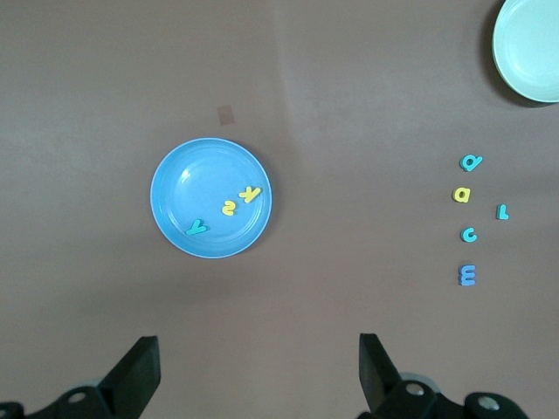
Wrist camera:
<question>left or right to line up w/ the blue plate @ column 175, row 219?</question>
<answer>Measured against the claw, the blue plate lies left.</answer>
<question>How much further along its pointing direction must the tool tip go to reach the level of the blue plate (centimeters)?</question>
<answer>To be level with the blue plate, the gripper must still advance 41.2 centimeters.</answer>
